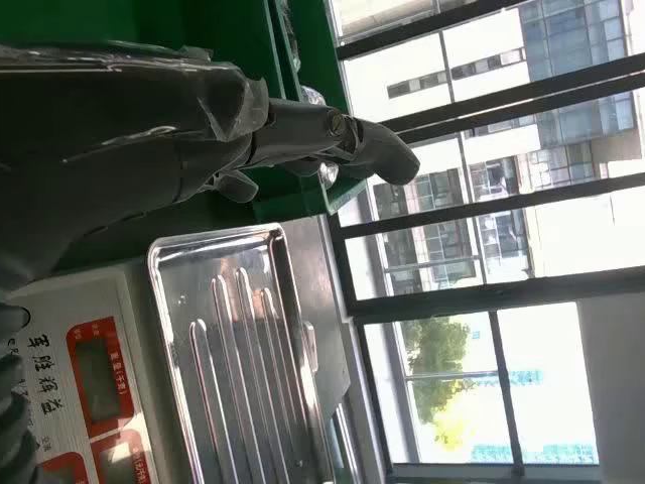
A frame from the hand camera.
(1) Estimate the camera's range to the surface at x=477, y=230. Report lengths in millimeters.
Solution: Somewhere near 2335 mm.
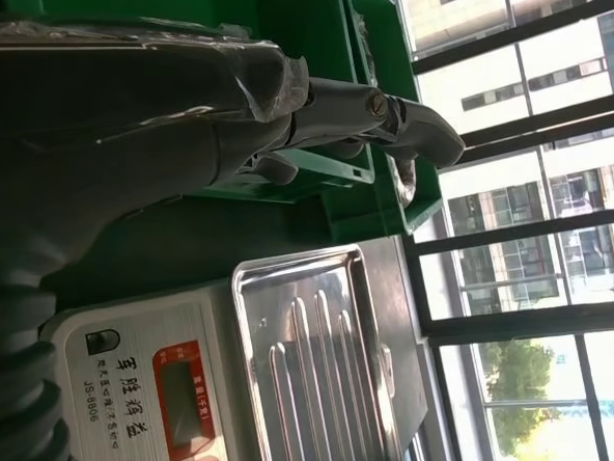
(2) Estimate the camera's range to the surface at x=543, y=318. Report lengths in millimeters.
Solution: Somewhere near 2209 mm.
